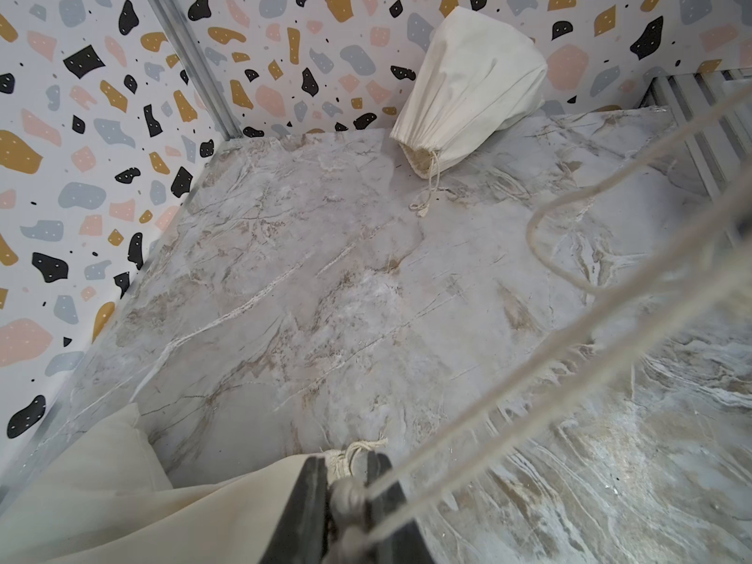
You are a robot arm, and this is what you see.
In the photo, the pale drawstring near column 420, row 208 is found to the right of the gripper.
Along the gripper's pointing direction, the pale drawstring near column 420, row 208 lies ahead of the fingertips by 35 cm.
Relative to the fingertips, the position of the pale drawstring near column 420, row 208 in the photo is higher.
